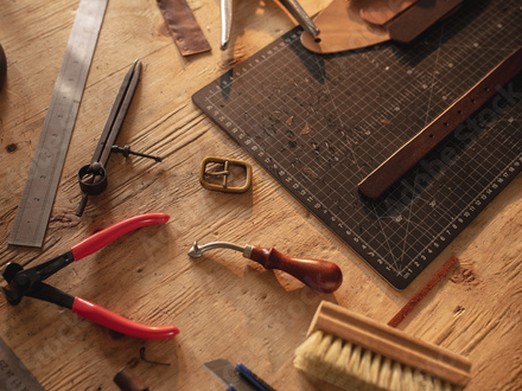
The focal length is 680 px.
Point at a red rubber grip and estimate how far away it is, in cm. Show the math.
Location: (121, 321)
Endpoints: (72, 307), (174, 335)
Span in the image = √((174 - 72)² + (335 - 307)²) = 106 px
Real span ≈ 9.8 cm
Depth = focal length × real span / span in the image = 680 × 9.8 / 106 = 62.9 cm
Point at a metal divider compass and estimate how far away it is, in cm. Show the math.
Location: (108, 139)
Endpoints: (80, 216), (140, 62)
Span in the image = √((140 - 80)² + (216 - 62)²) = 165 px
Real span ≈ 17.8 cm
Depth = focal length × real span / span in the image = 680 × 17.8 / 165 = 73.4 cm
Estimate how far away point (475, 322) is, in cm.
67.3
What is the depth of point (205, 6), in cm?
84.8
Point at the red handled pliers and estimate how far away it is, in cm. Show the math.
Location: (75, 303)
Endpoints: (4, 275), (177, 329)
Span in the image = √((177 - 4)² + (329 - 275)²) = 181 px
Real span ≈ 17.1 cm
Depth = focal length × real span / span in the image = 680 × 17.1 / 181 = 64.2 cm
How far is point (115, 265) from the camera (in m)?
0.69
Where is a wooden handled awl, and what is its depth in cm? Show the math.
Location: (284, 263)
Endpoints: (195, 242), (342, 280)
Span in the image = √((342 - 195)² + (280 - 242)²) = 152 px
Real span ≈ 14.7 cm
Depth = focal length × real span / span in the image = 680 × 14.7 / 152 = 65.8 cm
